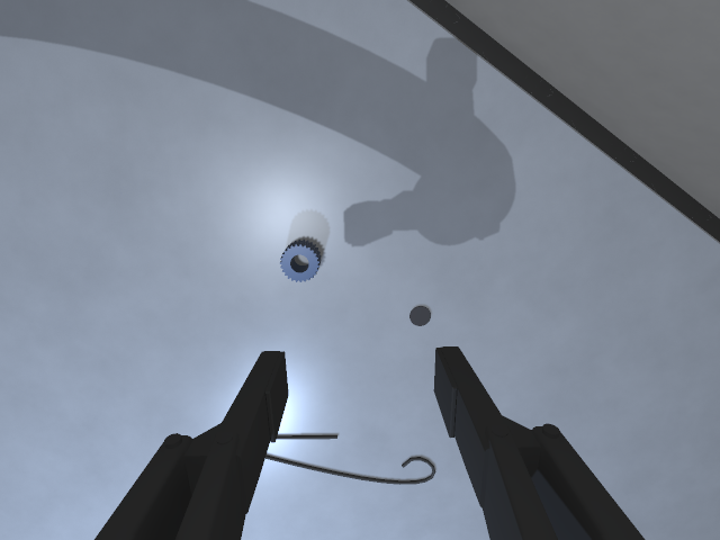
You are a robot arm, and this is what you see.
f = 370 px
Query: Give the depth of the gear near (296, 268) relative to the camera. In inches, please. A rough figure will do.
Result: Depth: 13 inches.
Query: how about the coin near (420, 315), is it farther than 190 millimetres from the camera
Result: yes
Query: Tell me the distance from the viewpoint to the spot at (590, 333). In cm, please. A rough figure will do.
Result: 38 centimetres or so.
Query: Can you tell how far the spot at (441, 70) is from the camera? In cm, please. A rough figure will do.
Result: Roughly 31 centimetres from the viewpoint.
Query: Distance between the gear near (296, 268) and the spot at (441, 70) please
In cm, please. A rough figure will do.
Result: They're about 21 centimetres apart.
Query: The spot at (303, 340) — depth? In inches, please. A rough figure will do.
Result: It's roughly 15 inches from the lens.
